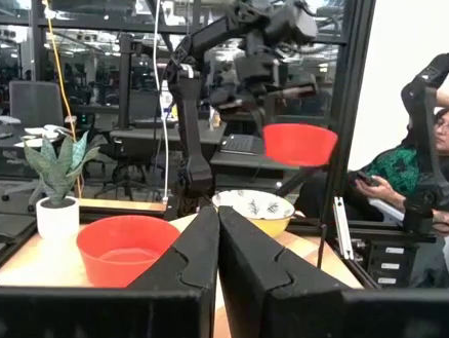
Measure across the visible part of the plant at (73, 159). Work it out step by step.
Real size ≈ 15.9 cm
Edge pixels: (40, 176), (97, 148)
Apparent size = √((97 - 40)² + (176 - 148)²) = 64 px
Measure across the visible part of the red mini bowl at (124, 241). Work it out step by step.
Real size ≈ 10.5 cm
Edge pixels: (87, 272), (152, 218)
Apparent size = √((152 - 87)² + (272 - 218)²) = 85 px
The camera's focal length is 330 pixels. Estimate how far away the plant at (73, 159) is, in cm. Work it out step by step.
Depth = focal length · real size / apparent size = 330 · 15.9 / 64 = 82.0 cm
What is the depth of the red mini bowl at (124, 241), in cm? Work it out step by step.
Depth = focal length · real size / apparent size = 330 · 10.5 / 85 = 40.8 cm
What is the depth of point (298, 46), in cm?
58.6
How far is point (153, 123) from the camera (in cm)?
164.6
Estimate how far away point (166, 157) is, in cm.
144.8
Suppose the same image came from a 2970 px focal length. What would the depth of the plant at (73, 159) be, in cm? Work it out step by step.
Depth = focal length · real size / apparent size = 2970 · 15.9 / 64 = 737.9 cm
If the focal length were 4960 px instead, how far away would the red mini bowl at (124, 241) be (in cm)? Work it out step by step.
Depth = focal length · real size / apparent size = 4960 · 10.5 / 85 = 612.7 cm
